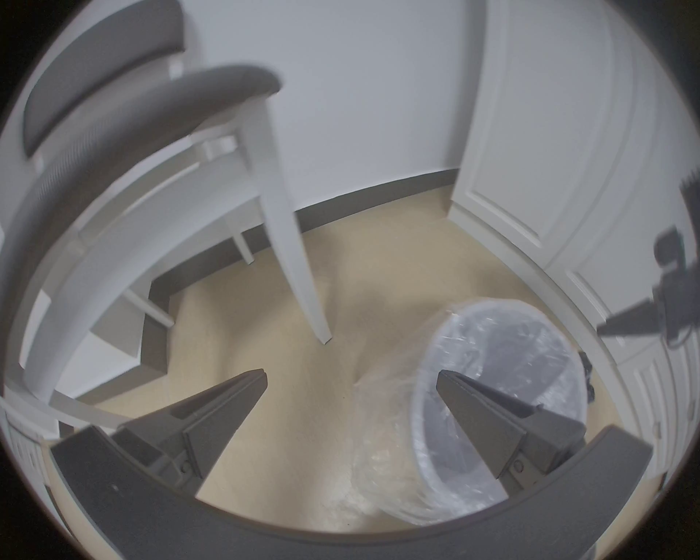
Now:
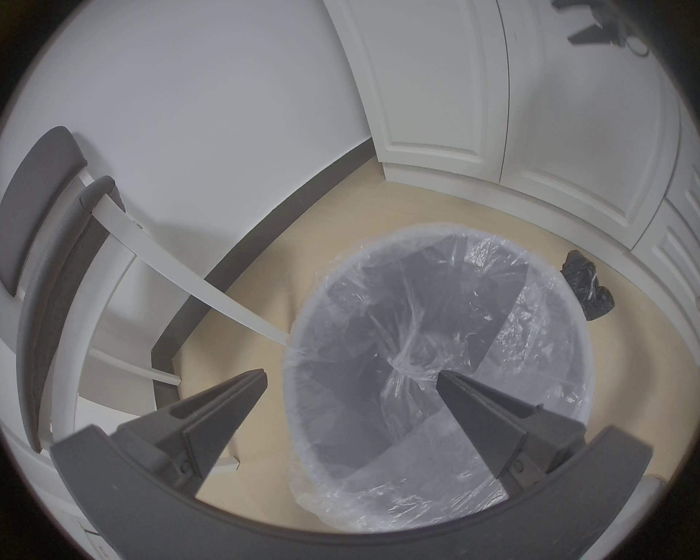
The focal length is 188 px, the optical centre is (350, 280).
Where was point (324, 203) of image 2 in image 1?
[384, 212]
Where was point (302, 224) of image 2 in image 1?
[358, 221]
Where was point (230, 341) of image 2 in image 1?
[249, 306]
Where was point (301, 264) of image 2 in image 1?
[350, 262]
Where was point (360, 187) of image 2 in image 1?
[421, 212]
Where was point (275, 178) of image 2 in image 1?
[355, 167]
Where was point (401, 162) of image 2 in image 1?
[471, 211]
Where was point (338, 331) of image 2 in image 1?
[448, 363]
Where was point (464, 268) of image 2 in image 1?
[534, 344]
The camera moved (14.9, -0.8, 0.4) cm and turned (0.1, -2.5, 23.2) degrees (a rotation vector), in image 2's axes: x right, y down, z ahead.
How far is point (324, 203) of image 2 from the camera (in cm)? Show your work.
In image 1: (384, 212)
Lens distortion: small
With the camera's turn undone = (384, 212) rotated by (-0.1, 2.5, -23.2) degrees = (363, 202)
Shift in x = 363 − 324 = 39 px
Pixels from centre = 363 − 350 = 13 px
Depth = (focal length × move right − pixels from centre × move ahead) ÷ shift = (188 × 14.9 − 13 × 0.4) ÷ 39 = (2801.2 − 5.2) ÷ 39 = 2796 ÷ 39 = 71.7 cm
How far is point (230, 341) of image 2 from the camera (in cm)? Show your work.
In image 1: (249, 306)
Lens distortion: too large to triangulate
Estimated depth ≈ 48.1 cm
